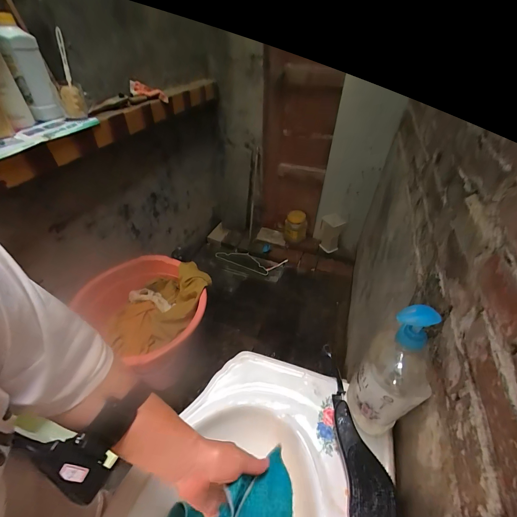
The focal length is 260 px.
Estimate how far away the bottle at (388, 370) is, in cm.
40.5
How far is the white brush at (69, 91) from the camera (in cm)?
80.7
